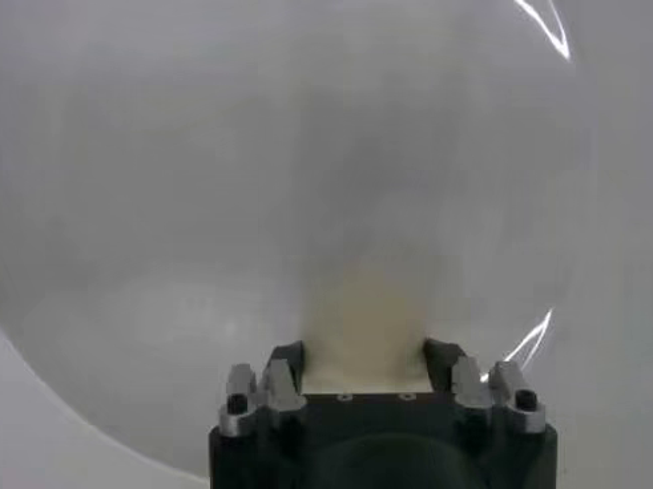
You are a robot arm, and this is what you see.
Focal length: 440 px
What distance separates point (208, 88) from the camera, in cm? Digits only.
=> 21.7
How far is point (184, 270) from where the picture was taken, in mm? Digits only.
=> 222
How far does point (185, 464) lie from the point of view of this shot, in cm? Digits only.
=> 22.8
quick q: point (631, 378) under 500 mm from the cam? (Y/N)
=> Y
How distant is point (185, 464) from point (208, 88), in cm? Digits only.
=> 19.2
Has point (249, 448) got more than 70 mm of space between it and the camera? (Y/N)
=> Y
